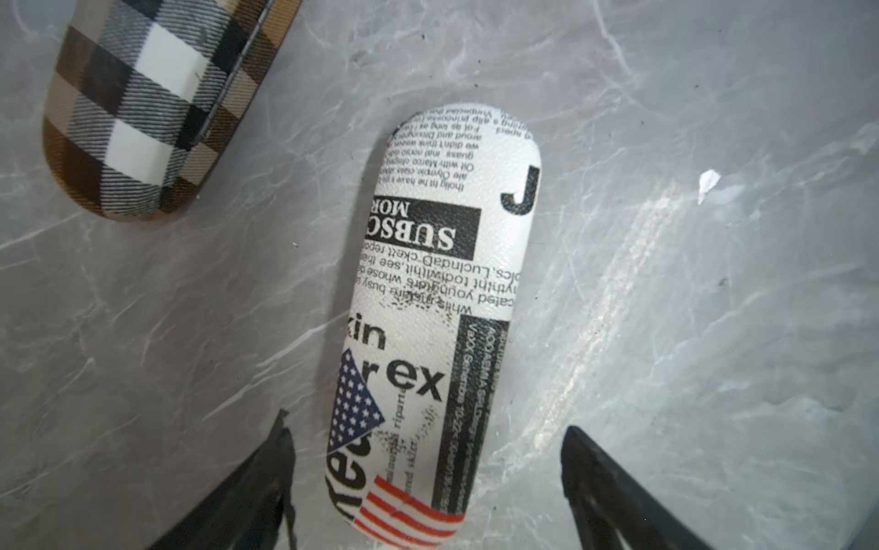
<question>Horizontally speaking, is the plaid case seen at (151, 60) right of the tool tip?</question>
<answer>no</answer>
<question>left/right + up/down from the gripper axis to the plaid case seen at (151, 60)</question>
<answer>96mm to the left and 101mm up</answer>
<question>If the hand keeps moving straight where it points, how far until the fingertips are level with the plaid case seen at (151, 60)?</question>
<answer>about 62mm</answer>
